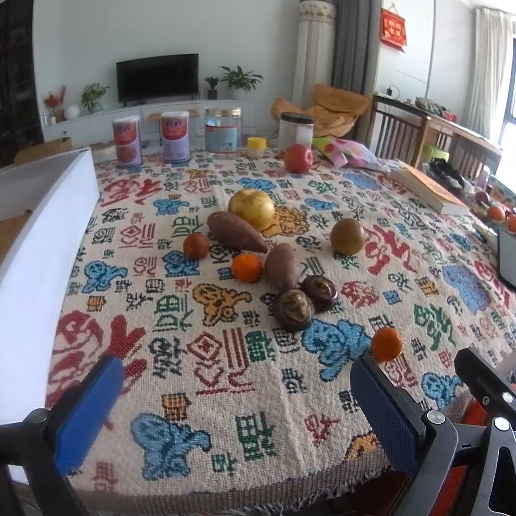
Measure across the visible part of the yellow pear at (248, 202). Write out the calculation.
Real size ≈ 6.2 cm
Opposite edges: (235, 194), (273, 219)
Size in pixels = √((273 - 235)² + (219 - 194)²) = 45 px
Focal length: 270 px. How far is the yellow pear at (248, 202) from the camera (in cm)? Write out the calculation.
Distance = focal length · real size / size in pixels = 270 · 6.2 / 45 = 37.2 cm
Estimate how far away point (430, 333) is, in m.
0.257
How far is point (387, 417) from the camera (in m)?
0.074
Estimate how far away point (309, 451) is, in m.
0.174
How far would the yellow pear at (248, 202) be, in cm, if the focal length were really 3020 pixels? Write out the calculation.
Distance = focal length · real size / size in pixels = 3020 · 6.2 / 45 = 416.1 cm
